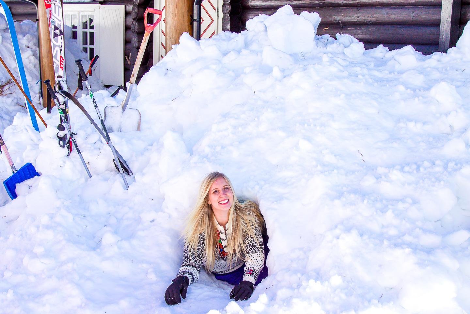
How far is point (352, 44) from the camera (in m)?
4.148
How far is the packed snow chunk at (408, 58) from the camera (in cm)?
381.1
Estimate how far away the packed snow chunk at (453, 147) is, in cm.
281.1
